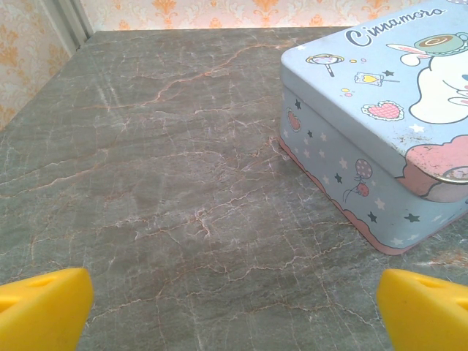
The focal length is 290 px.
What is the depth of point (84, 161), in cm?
24.5
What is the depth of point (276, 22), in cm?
39.6
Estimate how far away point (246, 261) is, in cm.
17.7
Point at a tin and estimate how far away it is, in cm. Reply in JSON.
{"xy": [365, 124], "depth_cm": 13.8}
